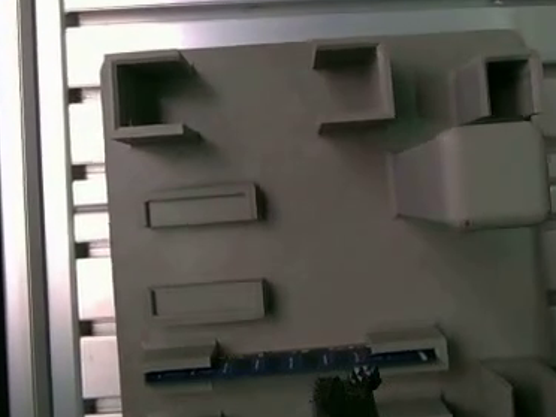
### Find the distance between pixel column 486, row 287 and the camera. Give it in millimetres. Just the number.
298

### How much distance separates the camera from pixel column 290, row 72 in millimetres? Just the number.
295

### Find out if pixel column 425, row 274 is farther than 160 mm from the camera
yes

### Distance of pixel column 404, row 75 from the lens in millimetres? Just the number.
295

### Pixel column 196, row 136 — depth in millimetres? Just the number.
295

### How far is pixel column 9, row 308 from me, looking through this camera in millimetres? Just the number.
308

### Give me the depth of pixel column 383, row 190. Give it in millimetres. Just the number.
296

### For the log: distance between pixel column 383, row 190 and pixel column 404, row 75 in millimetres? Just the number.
60

